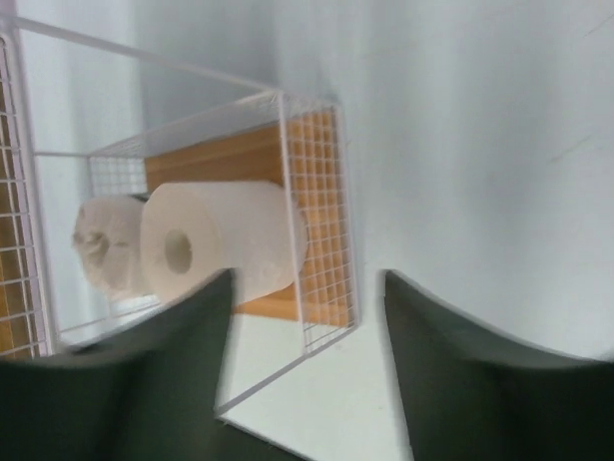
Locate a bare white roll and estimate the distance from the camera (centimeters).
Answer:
(228, 239), 28.8 centimeters

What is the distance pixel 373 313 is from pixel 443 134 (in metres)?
0.160

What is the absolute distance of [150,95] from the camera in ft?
1.652

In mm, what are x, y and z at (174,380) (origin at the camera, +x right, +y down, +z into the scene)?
(-27, 30, 79)

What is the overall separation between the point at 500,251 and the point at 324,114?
0.185 m

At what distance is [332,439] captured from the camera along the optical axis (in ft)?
1.272

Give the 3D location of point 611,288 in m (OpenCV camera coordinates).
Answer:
(0.190, 0.036, 0.239)

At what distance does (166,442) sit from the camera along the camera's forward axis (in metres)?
0.076

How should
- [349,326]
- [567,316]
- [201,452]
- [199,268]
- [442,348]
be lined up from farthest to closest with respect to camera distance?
[349,326] > [199,268] > [567,316] > [201,452] > [442,348]

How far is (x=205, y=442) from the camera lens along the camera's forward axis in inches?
3.93

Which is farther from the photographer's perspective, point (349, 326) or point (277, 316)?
point (277, 316)

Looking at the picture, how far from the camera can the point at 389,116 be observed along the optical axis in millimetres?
313

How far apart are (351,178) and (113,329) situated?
50.3 centimetres

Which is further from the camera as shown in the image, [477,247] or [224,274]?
[477,247]

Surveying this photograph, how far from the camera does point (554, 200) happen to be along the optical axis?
25.1cm

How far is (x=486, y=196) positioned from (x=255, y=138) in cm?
22.7

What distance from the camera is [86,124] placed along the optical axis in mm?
611

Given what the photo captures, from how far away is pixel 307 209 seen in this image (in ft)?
1.188
